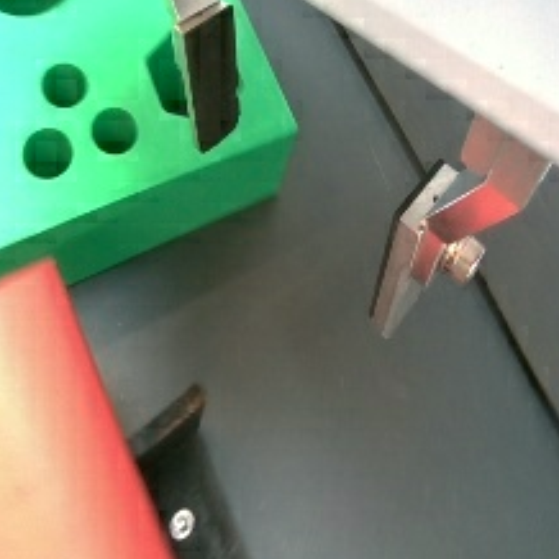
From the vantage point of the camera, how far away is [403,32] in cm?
7.8

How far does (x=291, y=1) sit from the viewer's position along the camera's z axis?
1.078ft

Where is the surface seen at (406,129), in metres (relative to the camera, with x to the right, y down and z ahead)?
(0.096, -0.085, 0.303)

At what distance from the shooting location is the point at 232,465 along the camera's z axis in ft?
0.692

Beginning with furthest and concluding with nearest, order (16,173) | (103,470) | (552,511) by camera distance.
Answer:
(552,511)
(16,173)
(103,470)

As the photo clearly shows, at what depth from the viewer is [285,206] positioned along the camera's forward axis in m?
0.268

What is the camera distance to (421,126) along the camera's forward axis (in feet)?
0.975

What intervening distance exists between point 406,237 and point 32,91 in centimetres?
18.6

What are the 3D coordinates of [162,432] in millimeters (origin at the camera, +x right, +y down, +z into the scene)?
(-44, 43, 148)

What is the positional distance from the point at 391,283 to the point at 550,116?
2.35 inches

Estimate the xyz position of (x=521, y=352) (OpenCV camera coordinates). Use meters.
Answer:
(0.166, 0.038, 0.273)

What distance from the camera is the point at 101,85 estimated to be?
0.666 ft

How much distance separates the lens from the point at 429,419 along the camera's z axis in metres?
0.246

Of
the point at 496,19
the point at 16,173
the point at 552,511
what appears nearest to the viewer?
the point at 496,19

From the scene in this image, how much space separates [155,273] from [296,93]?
14.9cm

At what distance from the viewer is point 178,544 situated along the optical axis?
188 millimetres

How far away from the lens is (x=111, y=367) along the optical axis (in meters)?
0.211

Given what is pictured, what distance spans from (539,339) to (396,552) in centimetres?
14.5

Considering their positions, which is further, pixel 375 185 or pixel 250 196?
pixel 375 185

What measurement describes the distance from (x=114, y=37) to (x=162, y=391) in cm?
14.6

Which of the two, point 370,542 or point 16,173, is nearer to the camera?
point 16,173

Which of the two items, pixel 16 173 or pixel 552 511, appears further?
pixel 552 511

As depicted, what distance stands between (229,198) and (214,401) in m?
0.089
